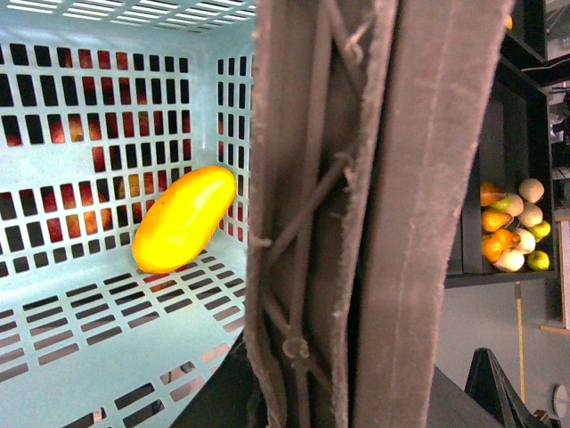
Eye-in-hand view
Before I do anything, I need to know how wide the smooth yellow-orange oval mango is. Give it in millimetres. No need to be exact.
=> 55 mm.
